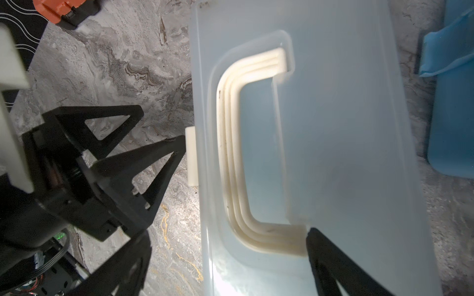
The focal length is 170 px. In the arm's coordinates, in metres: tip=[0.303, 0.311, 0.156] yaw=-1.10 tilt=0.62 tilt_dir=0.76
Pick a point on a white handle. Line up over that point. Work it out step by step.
White handle: pixel (260, 68)
Spot straight below the gripper: (251, 197)
Gap right in the picture ≈ 0.018 m
Gap up in the picture ≈ 0.101 m
Picture right, in the arm's axes = (cos(yaw), sin(yaw)) = (cos(-1.10), sin(-1.10)) = (0.454, -0.891)
Picture up, in the arm's axes = (-sin(yaw), cos(yaw)) = (0.891, 0.454)
Move = gap right · picture right + gap up · picture up = 0.018 · (0.454, -0.891) + 0.101 · (0.891, 0.454) = (0.098, 0.030) m
Target = tip + move = (0.303, 0.311) + (0.098, 0.030) = (0.401, 0.341) m
Distance to move = √(0.098² + 0.030²) = 0.102 m
Lined up before the move (within 0.02 m)? 0.102 ≥ 0.02, so no
